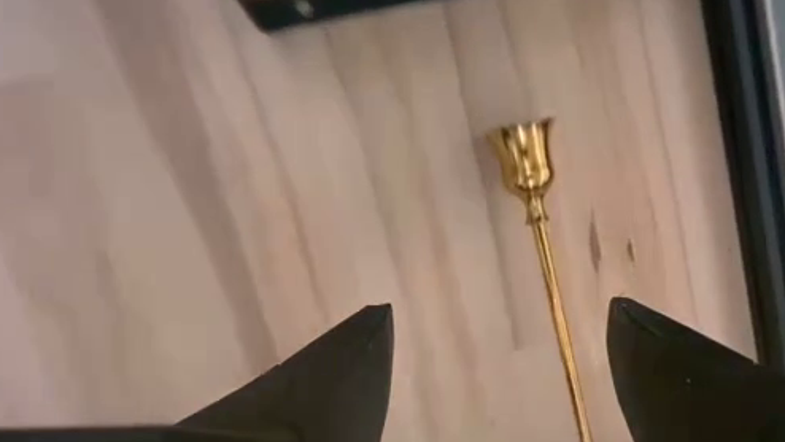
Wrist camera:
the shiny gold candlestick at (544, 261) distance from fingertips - 15.4 cm
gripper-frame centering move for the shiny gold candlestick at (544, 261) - right 3.3 cm and down 4.9 cm
